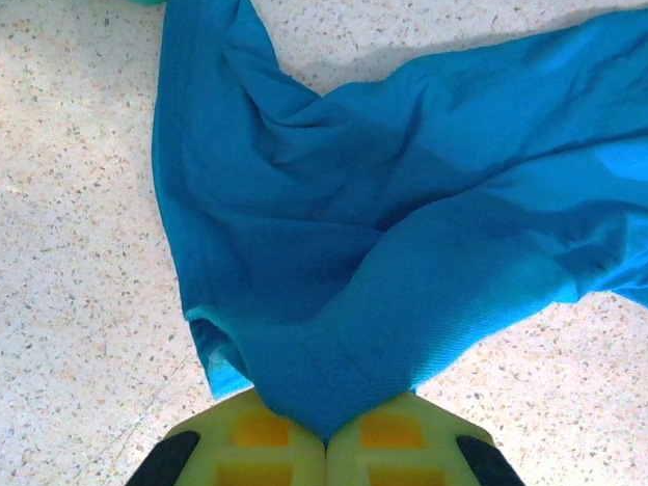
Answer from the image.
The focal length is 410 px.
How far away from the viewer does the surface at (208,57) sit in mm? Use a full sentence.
The surface at (208,57) appears at a camera distance of 262 mm.
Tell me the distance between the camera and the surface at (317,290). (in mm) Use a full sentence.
The surface at (317,290) sits 250 mm from the camera.
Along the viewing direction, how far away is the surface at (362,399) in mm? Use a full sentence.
The surface at (362,399) appears at a camera distance of 75 mm.
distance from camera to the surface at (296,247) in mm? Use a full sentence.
The surface at (296,247) appears at a camera distance of 258 mm.
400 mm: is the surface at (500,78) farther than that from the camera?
no
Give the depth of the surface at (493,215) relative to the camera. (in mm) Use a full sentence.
The camera is separated from the surface at (493,215) by 256 mm.
